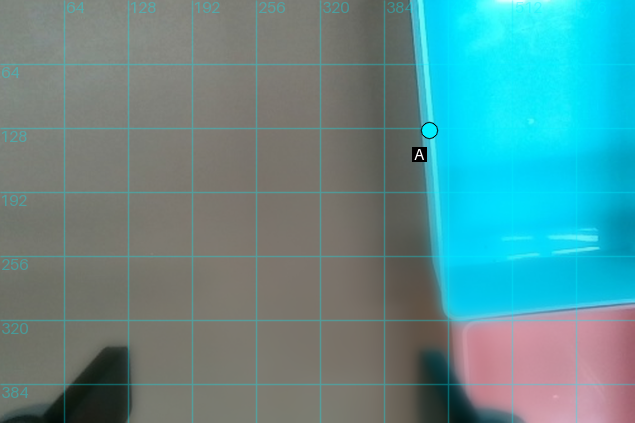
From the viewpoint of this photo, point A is 41.9 cm away.
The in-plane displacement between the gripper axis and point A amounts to 11.5 cm to the right and 7.5 cm up.
